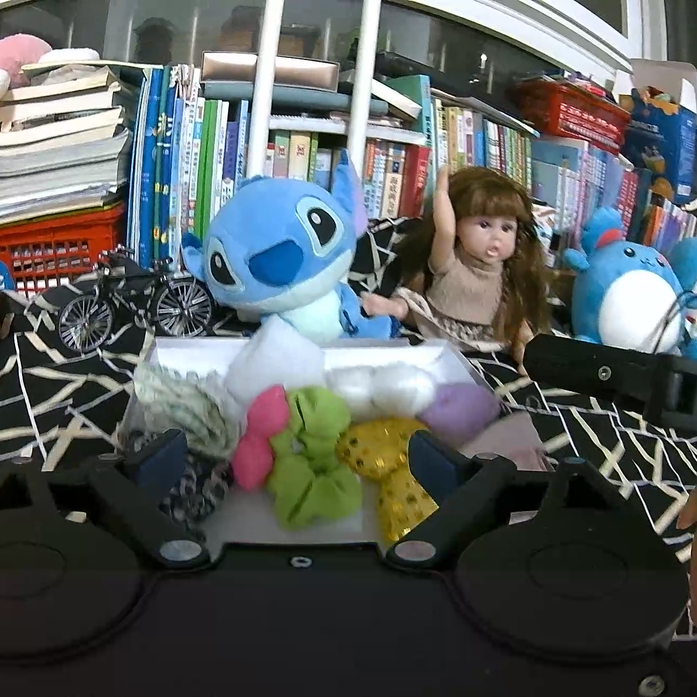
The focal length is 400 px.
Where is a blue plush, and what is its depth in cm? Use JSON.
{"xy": [276, 257], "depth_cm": 33.1}
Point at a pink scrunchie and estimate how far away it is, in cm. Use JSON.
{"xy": [258, 437], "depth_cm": 24.5}
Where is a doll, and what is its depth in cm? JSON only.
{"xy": [469, 267], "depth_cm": 43.3}
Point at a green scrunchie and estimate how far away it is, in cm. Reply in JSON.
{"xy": [308, 476], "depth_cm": 23.7}
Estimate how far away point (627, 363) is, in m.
0.099
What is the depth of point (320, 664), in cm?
3.6
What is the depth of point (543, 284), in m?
0.415
